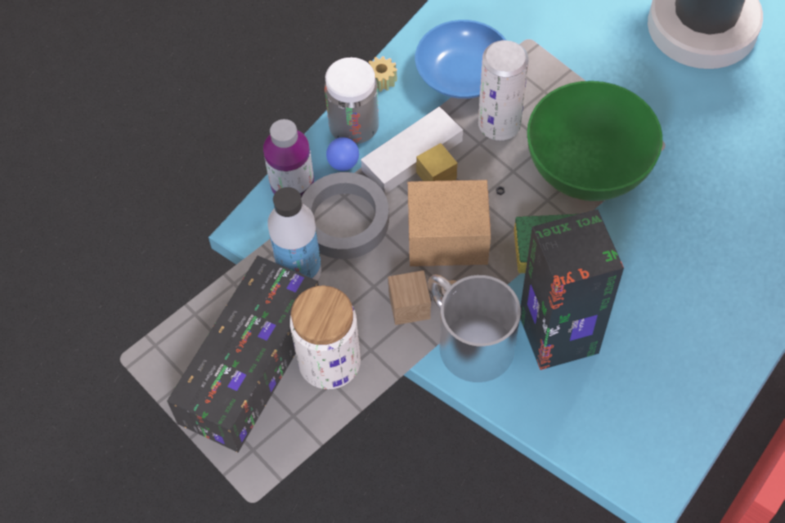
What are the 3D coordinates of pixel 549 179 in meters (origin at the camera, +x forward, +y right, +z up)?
(1.422, 0.180, 0.095)

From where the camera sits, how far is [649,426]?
4.366 feet

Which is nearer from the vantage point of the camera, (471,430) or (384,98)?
(384,98)

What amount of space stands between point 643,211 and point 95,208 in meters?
1.20

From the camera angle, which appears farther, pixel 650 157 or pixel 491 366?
pixel 650 157

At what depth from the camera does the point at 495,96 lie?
4.727 feet

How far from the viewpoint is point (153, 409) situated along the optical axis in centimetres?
210.7

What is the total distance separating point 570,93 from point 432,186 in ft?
0.72

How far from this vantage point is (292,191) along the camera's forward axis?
1.30 m

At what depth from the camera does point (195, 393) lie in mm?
1289

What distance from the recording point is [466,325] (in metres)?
1.39

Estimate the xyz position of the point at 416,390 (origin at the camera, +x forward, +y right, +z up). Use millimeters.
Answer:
(2114, 41, -221)

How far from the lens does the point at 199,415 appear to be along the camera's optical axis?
50.28 inches

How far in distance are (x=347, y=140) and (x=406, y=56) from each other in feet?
0.58

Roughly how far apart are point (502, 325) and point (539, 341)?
6.8 centimetres

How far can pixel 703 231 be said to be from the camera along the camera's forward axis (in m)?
1.45
